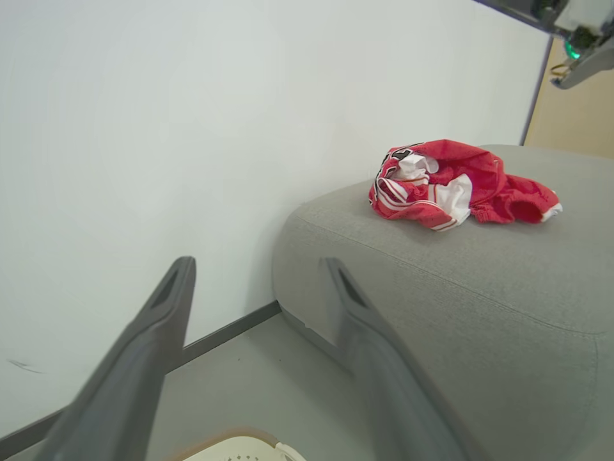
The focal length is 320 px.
**real length of the clothing, in m?**
0.229

**If you stretched a string from the clothing at 441,183 straight to the grey seat at 512,301, how long would it be, in m?**
0.234

**Is the grey seat nearer to the camera than the clothing, or the other way round?**
grey seat

